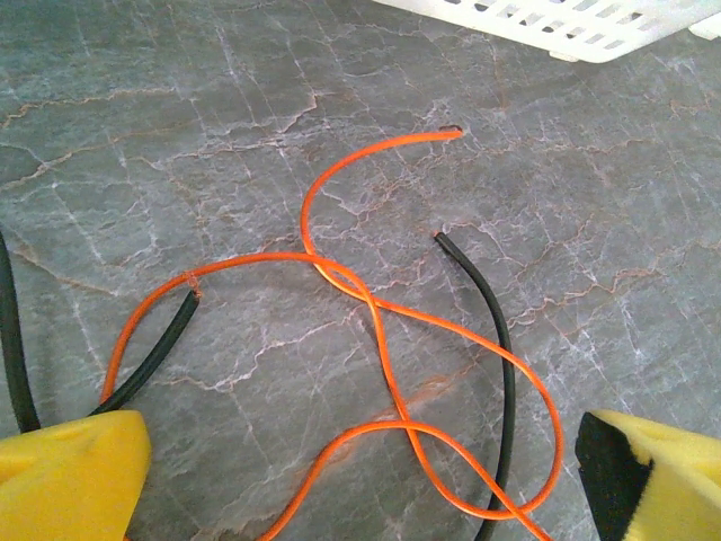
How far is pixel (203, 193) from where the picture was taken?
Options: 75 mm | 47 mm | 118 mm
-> 118 mm
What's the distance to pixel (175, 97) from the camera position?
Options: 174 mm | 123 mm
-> 123 mm
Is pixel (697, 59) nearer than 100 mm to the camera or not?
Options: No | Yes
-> No
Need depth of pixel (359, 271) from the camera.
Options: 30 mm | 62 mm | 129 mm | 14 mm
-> 129 mm
